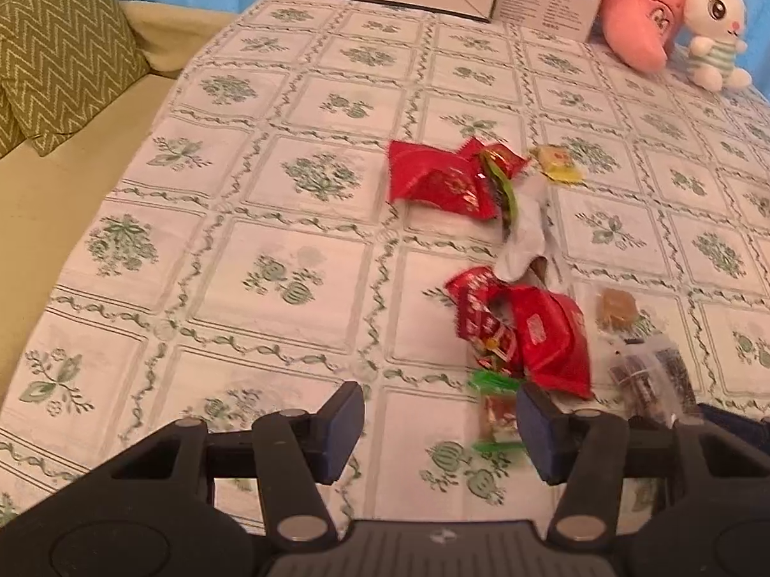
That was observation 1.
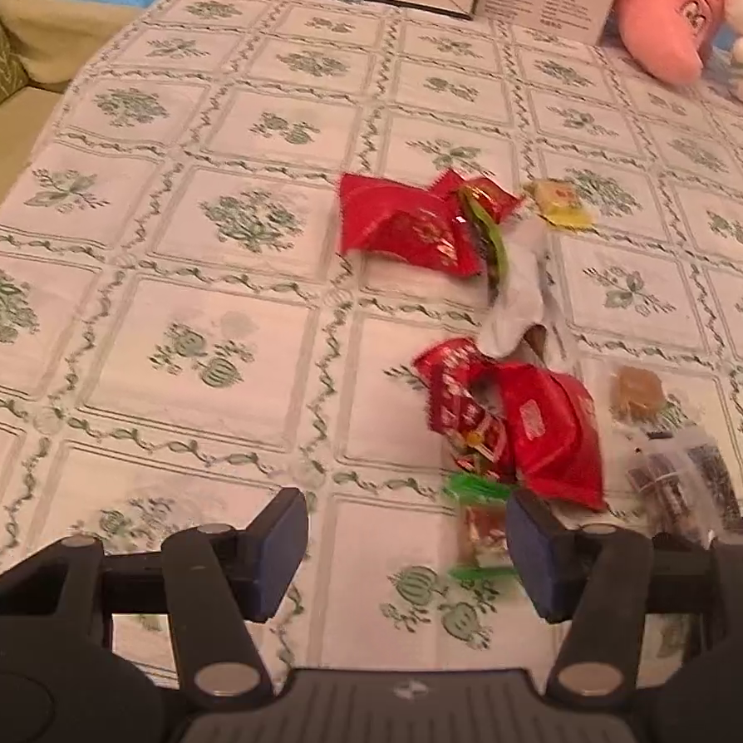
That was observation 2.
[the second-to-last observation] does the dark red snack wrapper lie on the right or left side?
right
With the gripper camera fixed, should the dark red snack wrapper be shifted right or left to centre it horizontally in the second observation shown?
left
